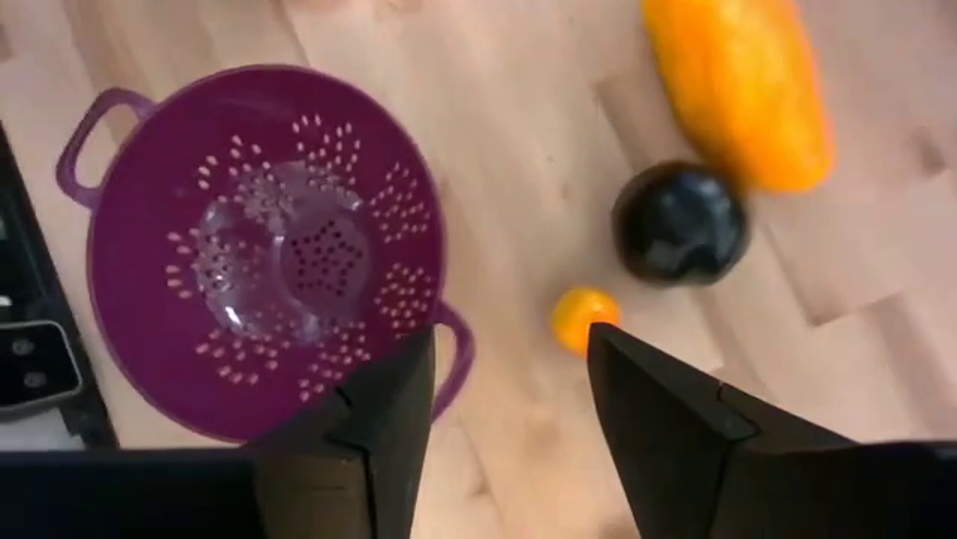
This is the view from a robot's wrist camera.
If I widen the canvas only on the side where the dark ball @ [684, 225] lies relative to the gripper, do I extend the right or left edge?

right

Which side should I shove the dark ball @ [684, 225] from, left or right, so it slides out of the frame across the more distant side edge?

right

